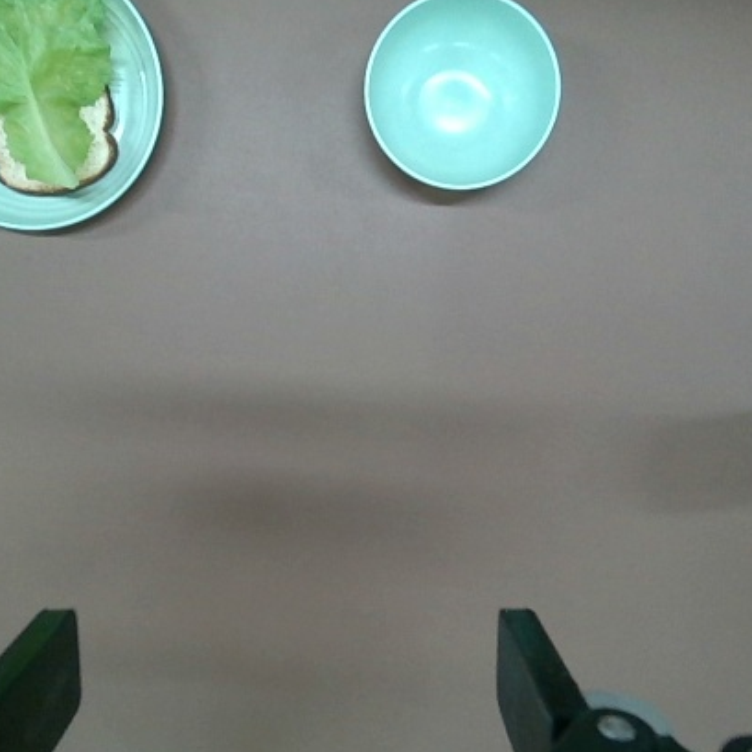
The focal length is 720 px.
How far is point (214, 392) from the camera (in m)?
0.57
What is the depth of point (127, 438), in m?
0.57
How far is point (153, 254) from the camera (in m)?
0.55
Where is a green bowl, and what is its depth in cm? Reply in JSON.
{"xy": [462, 70], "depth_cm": 52.7}
